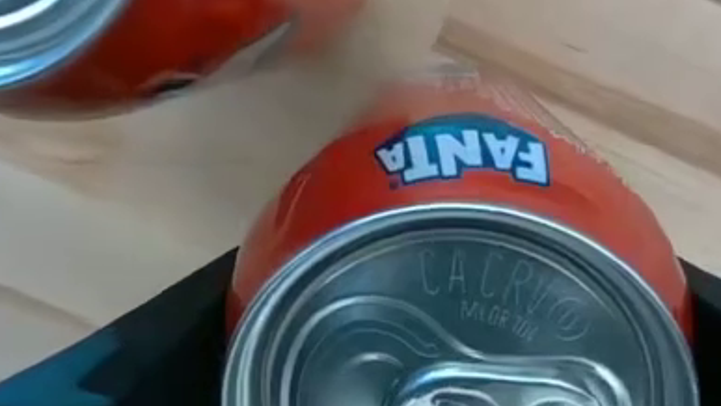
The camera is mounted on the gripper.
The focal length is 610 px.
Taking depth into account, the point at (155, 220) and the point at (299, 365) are 14.9 centimetres apart.
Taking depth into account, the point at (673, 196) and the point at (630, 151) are 2.0 centimetres apart.
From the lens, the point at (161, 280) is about 21.2 centimetres away.
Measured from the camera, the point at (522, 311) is 6.7 centimetres away.
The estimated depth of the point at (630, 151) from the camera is 17.9 centimetres.
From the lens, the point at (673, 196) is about 18.1 centimetres away.
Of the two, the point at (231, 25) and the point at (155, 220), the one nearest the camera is the point at (231, 25).
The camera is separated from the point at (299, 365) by 7.0 centimetres.
